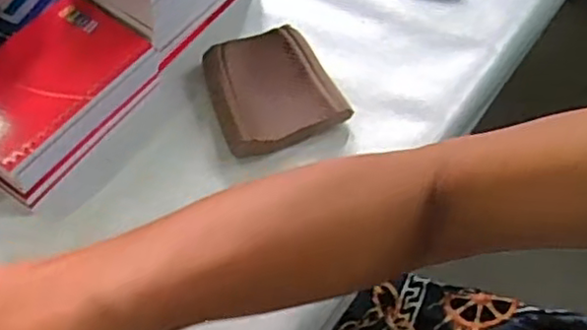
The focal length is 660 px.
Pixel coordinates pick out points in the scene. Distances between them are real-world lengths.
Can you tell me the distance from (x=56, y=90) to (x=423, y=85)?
26.2 cm

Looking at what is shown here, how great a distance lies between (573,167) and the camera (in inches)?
11.05

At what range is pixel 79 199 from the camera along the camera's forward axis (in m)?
0.425

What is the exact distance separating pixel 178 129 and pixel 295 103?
85 millimetres

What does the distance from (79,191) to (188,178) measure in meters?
0.073

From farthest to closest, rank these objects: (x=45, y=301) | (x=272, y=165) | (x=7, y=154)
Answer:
(x=272, y=165), (x=7, y=154), (x=45, y=301)

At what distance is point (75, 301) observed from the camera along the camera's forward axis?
217 millimetres

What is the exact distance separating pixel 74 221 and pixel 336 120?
189mm

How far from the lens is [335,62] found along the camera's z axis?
1.671 feet

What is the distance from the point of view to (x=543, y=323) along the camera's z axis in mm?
527

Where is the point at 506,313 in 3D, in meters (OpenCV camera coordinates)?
(0.179, 0.126, 0.569)

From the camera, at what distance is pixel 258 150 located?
0.447 meters

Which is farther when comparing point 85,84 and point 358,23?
point 358,23

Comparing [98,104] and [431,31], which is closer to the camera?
[98,104]

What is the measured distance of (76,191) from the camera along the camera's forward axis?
42.9 cm

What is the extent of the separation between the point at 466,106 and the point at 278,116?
0.467 ft

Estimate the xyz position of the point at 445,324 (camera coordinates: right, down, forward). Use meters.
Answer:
(0.128, 0.136, 0.566)

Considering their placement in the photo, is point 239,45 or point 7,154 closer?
point 7,154

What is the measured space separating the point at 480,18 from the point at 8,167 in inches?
14.94

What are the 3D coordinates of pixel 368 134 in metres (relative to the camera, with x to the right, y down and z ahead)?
(0.053, -0.021, 0.475)

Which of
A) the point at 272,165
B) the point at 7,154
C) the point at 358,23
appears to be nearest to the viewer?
the point at 7,154

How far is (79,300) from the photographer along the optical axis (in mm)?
218

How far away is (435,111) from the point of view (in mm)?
488
